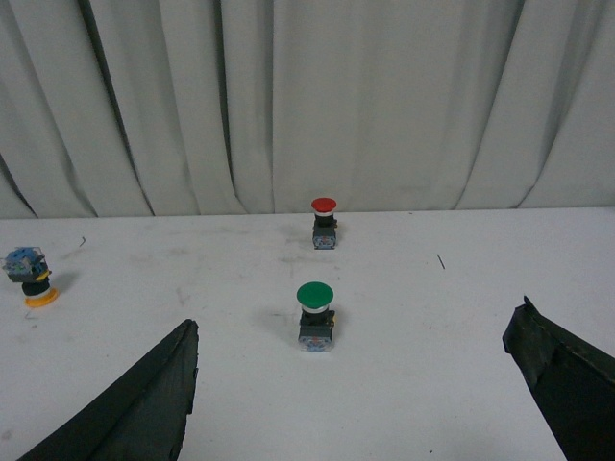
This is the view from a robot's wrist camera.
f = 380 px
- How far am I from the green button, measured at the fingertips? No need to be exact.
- The green button sits 12 inches from the gripper's fingertips.
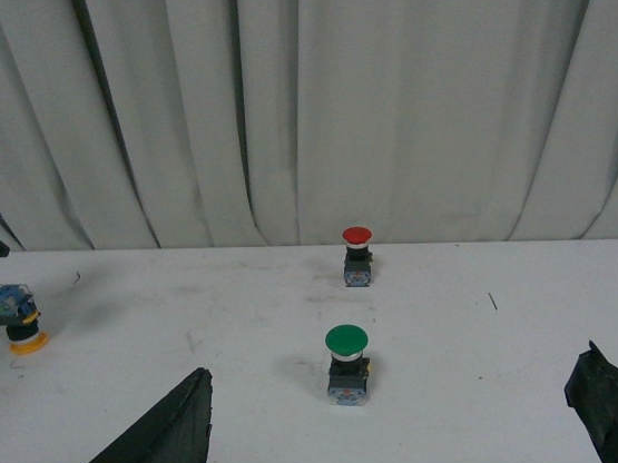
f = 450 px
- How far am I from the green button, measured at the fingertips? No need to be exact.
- The green button sits 12 inches from the gripper's fingertips.
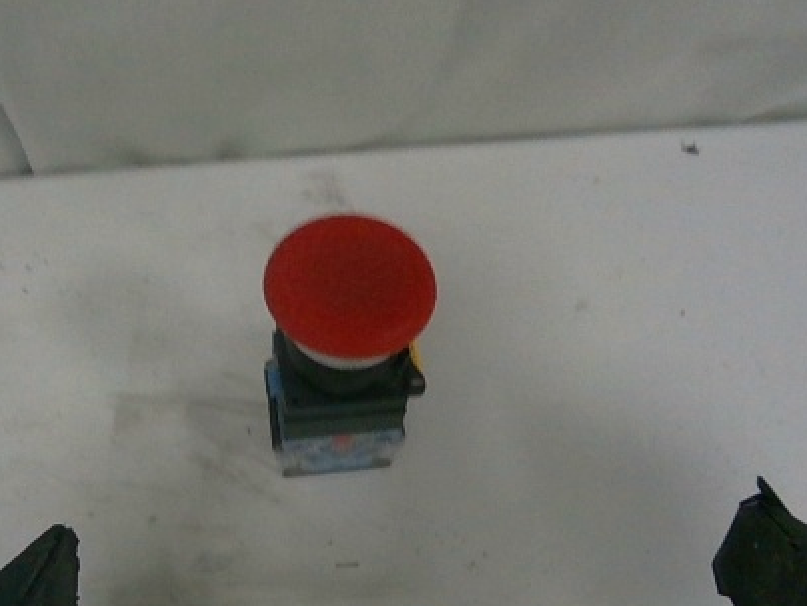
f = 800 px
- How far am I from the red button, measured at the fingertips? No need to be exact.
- The red button sits 3 inches from the gripper's fingertips.
